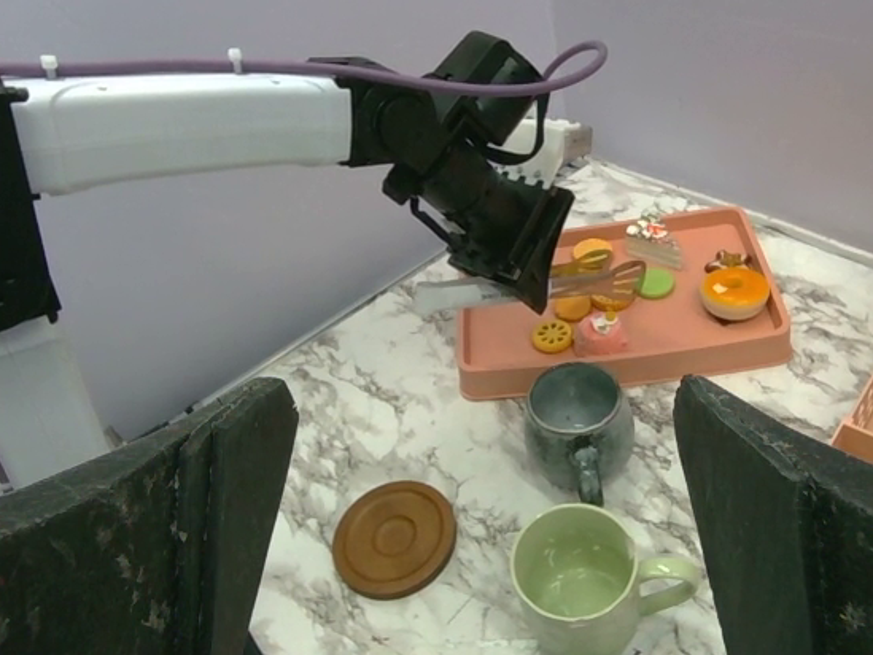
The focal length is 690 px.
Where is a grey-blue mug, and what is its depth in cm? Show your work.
Location: (578, 410)
Endpoints: (547, 478), (608, 374)
Apparent size = sqrt((608 - 547)^2 + (478 - 374)^2) = 121 px
True size: about 10.2 cm
Depth = focal length * true size / apparent size = 690 * 10.2 / 121 = 58.2 cm
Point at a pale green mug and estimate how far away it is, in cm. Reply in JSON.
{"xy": [578, 569], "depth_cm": 52.4}
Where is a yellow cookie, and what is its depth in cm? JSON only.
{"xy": [554, 337], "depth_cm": 72.5}
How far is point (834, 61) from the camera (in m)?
0.688
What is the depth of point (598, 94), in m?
0.967
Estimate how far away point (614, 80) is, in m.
0.931
